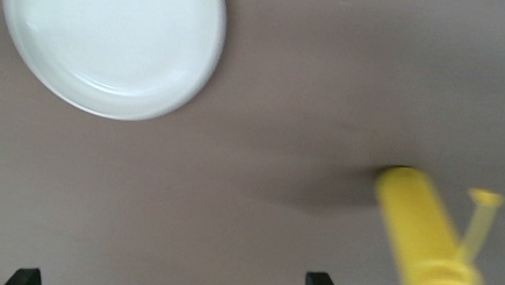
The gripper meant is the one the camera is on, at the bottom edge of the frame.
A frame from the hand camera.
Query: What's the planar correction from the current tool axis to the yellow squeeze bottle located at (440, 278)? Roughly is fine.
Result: 7 in to the right and 3 in down
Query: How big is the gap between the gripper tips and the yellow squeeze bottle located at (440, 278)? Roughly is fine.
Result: Approx. 9 in
